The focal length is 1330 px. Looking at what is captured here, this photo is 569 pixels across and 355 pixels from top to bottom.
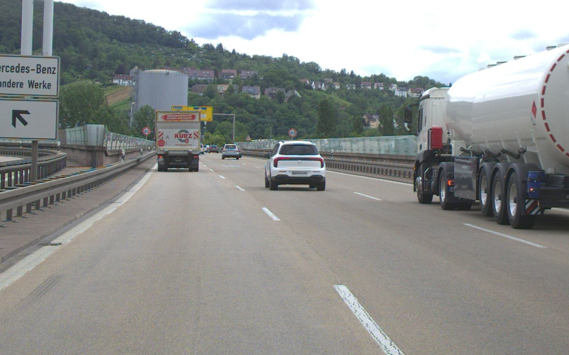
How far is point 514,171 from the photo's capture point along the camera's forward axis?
83.4 feet

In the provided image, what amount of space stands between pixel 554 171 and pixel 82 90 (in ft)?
35.8

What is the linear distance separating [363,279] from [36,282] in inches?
145

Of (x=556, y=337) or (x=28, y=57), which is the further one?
(x=28, y=57)

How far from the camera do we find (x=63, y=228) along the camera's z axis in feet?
73.7

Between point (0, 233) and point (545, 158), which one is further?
point (545, 158)

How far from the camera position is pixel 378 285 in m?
14.5

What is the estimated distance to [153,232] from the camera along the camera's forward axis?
73.7 feet

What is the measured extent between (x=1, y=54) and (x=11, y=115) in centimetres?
280

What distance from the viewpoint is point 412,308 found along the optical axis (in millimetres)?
12598

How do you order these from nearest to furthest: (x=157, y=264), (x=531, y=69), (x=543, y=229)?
(x=157, y=264) → (x=543, y=229) → (x=531, y=69)

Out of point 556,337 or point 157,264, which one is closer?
point 556,337

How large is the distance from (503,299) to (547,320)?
1.43 m

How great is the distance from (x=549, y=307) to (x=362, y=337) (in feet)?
9.58

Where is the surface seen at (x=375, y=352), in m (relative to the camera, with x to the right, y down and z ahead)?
(0.68, 1.30, 9.91)

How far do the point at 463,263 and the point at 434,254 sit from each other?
126 cm

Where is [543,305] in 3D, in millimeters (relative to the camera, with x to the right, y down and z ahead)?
(2517, 1240, 12958)

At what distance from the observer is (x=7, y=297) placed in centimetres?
1303

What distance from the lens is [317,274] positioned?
51.4 ft

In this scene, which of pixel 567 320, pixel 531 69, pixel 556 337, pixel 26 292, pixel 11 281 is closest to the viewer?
pixel 556 337

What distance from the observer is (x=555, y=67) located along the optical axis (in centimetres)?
2329

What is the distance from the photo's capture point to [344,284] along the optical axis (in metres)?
14.6

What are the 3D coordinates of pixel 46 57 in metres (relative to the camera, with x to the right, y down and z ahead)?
(-5.19, -2.59, 28.73)
